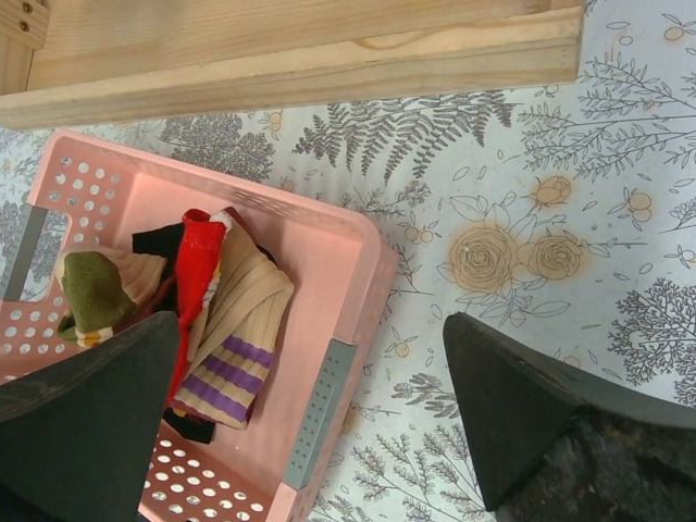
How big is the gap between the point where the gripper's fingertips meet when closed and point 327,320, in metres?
0.181

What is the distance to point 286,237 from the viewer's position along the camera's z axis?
0.350 m

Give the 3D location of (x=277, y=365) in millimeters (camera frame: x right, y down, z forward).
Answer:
(-52, 76, 339)

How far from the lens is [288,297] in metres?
0.328

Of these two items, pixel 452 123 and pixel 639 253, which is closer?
pixel 639 253

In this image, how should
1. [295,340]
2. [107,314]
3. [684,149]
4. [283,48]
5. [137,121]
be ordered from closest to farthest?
1. [684,149]
2. [107,314]
3. [295,340]
4. [283,48]
5. [137,121]

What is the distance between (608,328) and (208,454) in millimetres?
285

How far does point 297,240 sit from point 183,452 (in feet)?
0.592

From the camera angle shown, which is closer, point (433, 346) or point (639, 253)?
point (639, 253)

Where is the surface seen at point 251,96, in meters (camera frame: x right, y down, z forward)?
(-0.074, -0.126, 0.357)

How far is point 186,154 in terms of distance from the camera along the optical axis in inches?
15.98

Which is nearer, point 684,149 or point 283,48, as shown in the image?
point 684,149

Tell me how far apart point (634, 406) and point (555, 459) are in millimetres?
16

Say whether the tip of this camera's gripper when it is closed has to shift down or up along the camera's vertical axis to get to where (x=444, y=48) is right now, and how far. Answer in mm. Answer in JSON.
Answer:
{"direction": "up", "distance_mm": 141}

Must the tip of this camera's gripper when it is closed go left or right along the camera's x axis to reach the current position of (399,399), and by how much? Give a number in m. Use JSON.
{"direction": "right", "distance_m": 0.045}

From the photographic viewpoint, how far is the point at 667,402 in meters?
0.087

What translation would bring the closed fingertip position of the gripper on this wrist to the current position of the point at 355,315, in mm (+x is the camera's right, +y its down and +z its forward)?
(15, 7, 87)

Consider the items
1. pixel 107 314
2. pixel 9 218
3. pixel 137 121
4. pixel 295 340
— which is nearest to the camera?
pixel 107 314

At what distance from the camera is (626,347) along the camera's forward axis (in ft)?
0.867

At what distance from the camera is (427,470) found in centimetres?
29.3

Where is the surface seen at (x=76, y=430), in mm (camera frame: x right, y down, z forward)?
(-50, 31, 83)

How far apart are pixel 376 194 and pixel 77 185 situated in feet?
0.820

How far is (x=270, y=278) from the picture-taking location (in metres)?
0.319

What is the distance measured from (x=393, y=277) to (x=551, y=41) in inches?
6.23

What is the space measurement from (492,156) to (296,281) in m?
0.157

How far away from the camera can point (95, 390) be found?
0.296 feet

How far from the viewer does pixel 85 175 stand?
37.9cm
